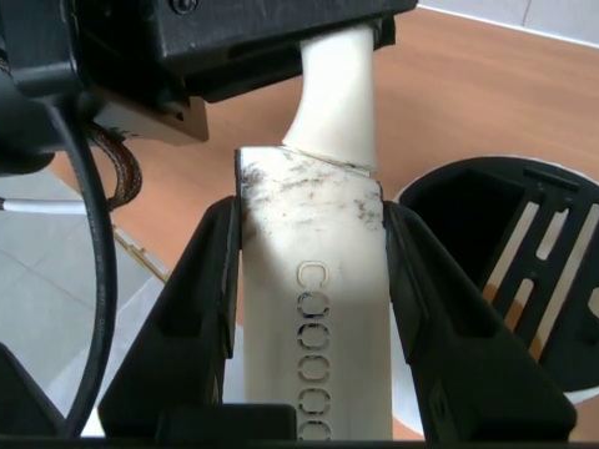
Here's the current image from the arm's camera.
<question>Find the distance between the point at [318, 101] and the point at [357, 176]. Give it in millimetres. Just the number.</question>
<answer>28</answer>
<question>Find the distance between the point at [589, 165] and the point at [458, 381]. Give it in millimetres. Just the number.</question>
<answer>548</answer>
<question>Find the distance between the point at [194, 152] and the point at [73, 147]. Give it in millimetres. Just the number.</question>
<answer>521</answer>
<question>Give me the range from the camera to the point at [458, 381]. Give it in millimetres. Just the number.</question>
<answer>76</answer>
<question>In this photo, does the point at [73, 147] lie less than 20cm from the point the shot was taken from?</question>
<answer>yes</answer>
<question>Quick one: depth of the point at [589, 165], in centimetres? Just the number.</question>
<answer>50.7</answer>
